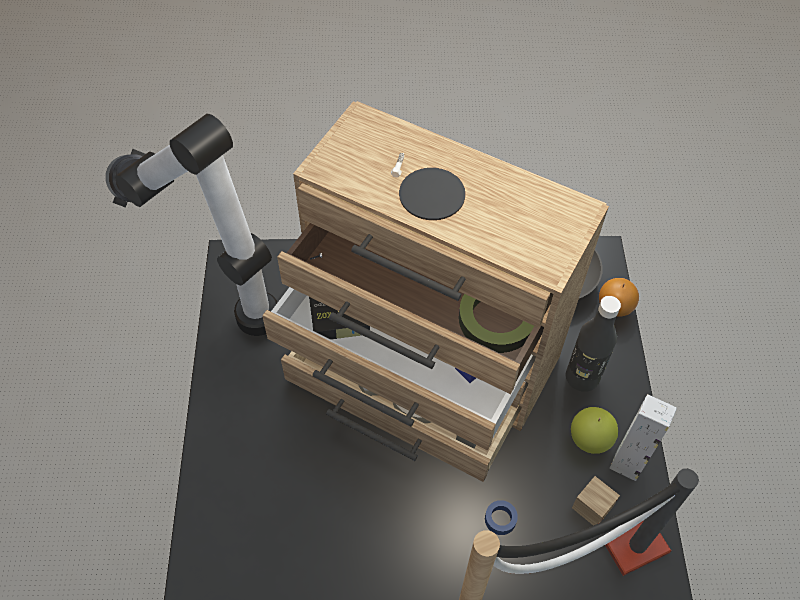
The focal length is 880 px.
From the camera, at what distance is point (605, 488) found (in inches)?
53.72

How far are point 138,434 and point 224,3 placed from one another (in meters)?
1.807

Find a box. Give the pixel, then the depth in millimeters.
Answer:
[643, 437], 1305 millimeters

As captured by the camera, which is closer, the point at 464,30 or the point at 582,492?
the point at 582,492

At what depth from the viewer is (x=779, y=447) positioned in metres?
2.385

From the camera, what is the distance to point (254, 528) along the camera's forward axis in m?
1.373

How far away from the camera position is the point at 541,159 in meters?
2.952

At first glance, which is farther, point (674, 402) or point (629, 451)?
point (674, 402)

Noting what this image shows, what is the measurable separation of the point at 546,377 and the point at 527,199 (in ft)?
1.282

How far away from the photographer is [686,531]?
225.4 cm

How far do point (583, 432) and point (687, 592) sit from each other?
28.1 cm

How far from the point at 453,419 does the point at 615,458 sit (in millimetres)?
321

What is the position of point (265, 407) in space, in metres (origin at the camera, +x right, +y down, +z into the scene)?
(-0.229, 0.183, 1.488)

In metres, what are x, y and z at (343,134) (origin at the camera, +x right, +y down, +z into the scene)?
(-0.082, -0.240, 1.268)

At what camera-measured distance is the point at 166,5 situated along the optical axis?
132.69 inches

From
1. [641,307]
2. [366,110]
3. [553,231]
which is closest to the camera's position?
[553,231]

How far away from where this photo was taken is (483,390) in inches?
51.70

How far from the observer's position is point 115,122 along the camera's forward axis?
3.029 meters

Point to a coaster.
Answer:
(432, 194)
